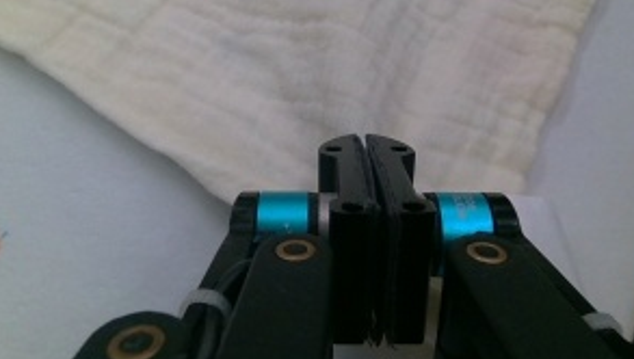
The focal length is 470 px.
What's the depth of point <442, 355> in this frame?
Roughly 7.8cm.
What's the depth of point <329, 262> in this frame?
Roughly 7.0cm.
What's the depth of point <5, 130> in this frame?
Roughly 13.5cm.
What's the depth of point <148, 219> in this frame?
Roughly 12.3cm.
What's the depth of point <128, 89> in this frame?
Roughly 14.3cm.
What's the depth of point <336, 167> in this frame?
Roughly 9.4cm.
